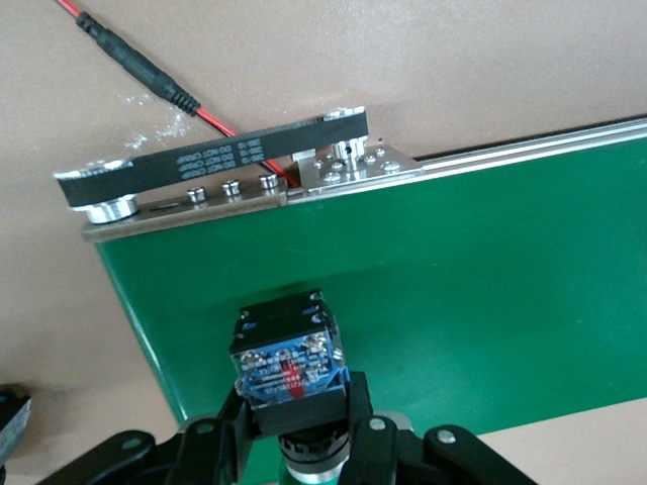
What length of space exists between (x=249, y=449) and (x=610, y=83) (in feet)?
0.850

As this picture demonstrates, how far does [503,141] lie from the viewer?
221mm

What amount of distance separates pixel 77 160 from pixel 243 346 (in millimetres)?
143

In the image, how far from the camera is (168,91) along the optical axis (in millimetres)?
185

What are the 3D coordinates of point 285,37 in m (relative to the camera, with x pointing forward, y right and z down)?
(0.187, -0.020, -0.101)

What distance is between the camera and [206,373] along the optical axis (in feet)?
0.587

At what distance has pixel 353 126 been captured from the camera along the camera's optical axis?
171mm

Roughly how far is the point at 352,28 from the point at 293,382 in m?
0.164

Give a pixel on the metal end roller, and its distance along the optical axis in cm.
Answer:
(102,208), 14.5 cm

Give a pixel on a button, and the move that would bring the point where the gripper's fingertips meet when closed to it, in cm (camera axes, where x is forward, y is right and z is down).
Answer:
[288,354], offset (-3.4, -0.2, -2.7)

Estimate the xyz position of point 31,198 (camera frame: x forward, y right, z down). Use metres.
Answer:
(0.203, -0.155, -0.025)

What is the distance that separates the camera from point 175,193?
160mm

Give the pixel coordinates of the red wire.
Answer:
[217,126]

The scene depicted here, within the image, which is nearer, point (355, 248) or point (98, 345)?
point (355, 248)

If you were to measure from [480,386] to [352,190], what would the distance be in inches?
4.85

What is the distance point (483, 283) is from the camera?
0.174 m

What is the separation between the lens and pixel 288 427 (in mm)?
137

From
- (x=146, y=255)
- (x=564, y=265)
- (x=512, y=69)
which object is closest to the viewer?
(x=146, y=255)

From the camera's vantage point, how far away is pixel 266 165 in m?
0.205

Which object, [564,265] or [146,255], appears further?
[564,265]
